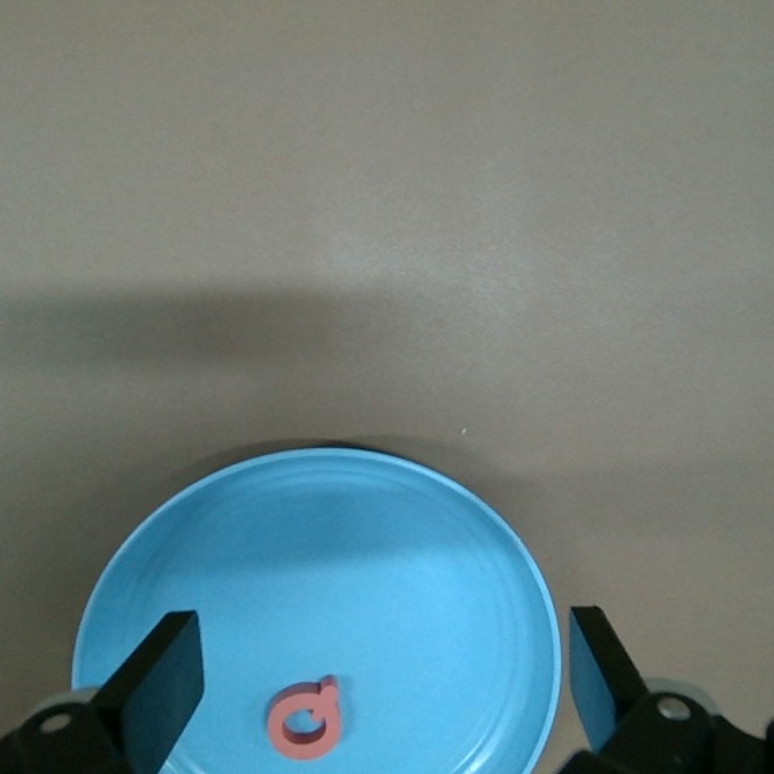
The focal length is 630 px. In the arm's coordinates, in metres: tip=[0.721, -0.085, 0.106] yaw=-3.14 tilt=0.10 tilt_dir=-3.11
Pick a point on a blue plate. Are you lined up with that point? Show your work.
Blue plate: pixel (350, 565)
Going straight down, the gripper lands at: (376, 505)
Error right in the image ~ -0.011 m
Error up in the image ~ -0.028 m
Image right, in the arm's axes = (cos(yaw), sin(yaw)) = (cos(-3.14), sin(-3.14)) = (-1.000, -0.002)
Image up, in the arm's axes = (-sin(yaw), cos(yaw)) = (0.002, -1.000)
Move = error right * image right + error up * image up = -0.011 * (-1.000, -0.002) + (-0.028) * (0.002, -1.000) = (0.011, 0.028) m
Goal = tip + move = (0.721, -0.085) + (0.011, 0.028) = (0.732, -0.057) m
Distance to move = sqrt(0.011**2 + 0.028**2) = 0.030 m
Lined up (within 0.02 m)? 0.030 >= 0.02, so no
